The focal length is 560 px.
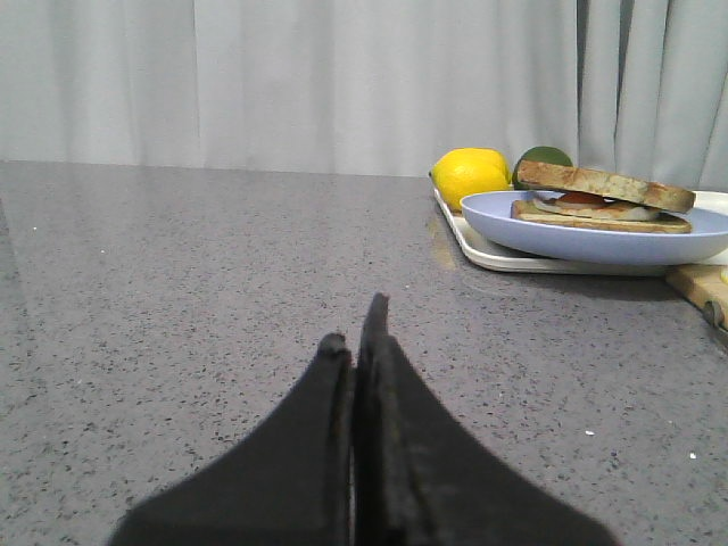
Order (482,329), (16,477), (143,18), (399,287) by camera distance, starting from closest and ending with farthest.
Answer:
(16,477) < (482,329) < (399,287) < (143,18)

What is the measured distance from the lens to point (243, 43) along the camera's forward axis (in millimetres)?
711

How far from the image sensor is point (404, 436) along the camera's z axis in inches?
2.95

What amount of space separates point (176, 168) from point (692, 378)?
2.173 ft

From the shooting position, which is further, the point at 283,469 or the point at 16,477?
the point at 16,477

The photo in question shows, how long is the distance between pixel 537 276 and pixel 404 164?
37.3cm

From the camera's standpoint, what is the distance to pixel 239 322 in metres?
0.355

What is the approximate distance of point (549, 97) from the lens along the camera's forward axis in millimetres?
750

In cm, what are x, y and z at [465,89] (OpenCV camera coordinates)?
(13.5, -21.2, 74.7)

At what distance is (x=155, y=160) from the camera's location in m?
0.767

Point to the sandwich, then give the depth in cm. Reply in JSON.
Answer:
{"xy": [597, 217], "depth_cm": 46.4}

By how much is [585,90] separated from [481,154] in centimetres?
22.9

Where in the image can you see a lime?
(545, 157)

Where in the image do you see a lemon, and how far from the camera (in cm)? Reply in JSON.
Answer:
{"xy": [469, 175], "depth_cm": 58.6}

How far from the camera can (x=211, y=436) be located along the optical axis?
251 millimetres

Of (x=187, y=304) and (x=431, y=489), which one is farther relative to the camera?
(x=187, y=304)

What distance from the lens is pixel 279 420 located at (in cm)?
7.9

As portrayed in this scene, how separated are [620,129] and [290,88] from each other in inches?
17.84

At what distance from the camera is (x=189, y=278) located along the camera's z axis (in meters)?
0.418

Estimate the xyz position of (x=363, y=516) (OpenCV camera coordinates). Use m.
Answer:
(0.000, 0.039, 0.082)
